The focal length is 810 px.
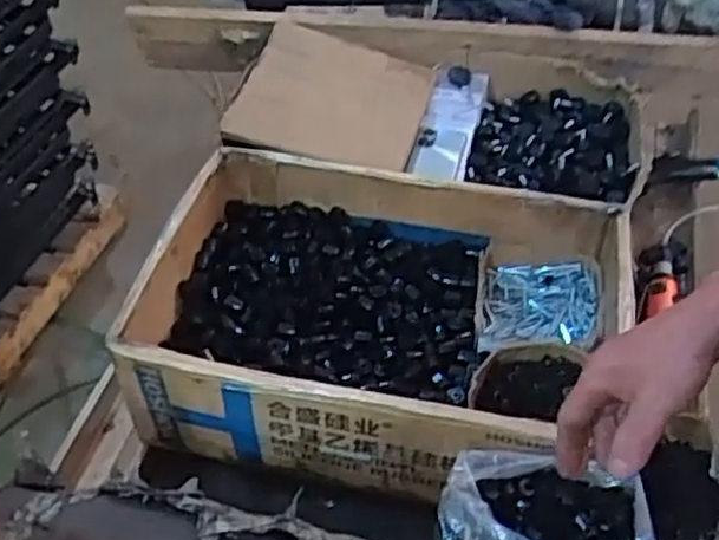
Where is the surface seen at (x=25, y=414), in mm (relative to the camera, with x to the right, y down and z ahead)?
(-757, 326, 1848)

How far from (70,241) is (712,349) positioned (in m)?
1.82

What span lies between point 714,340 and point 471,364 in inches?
15.61

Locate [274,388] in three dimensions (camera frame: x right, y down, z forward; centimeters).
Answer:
(-8.2, 11.4, 78.5)

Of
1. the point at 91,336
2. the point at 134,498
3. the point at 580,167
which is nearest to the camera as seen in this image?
the point at 134,498

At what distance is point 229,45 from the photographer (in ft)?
4.42

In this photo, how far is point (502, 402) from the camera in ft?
3.08

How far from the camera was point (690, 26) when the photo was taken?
1.18 metres

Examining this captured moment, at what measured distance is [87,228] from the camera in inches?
85.32

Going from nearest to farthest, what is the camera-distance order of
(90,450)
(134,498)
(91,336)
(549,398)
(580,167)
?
1. (134,498)
2. (549,398)
3. (90,450)
4. (580,167)
5. (91,336)

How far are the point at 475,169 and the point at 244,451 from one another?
517 mm

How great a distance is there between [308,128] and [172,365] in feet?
1.70

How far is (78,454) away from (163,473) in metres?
0.15

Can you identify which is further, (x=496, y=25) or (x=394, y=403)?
(x=496, y=25)

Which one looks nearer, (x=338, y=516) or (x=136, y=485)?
(x=136, y=485)

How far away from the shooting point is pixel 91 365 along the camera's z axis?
2.02 meters

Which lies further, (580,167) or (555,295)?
(580,167)

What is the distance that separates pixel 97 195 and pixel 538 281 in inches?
59.58

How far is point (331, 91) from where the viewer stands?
1.23 m

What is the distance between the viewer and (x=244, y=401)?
32.51 inches

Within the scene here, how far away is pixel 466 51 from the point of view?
3.968 ft

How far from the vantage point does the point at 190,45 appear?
1358 millimetres

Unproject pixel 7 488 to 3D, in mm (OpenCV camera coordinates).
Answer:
(-312, 194, 724)
